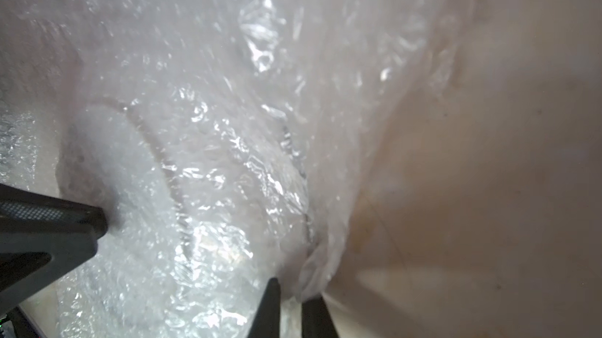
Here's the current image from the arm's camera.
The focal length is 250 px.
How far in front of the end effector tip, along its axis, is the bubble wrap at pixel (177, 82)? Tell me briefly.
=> About 35 mm along the axis.
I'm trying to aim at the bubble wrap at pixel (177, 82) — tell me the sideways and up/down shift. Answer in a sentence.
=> Move 42 mm to the left and 69 mm up to align with the bubble wrap at pixel (177, 82).
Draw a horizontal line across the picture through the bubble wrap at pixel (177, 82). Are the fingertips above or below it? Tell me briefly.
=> In the picture, the fingertips are below the bubble wrap at pixel (177, 82).
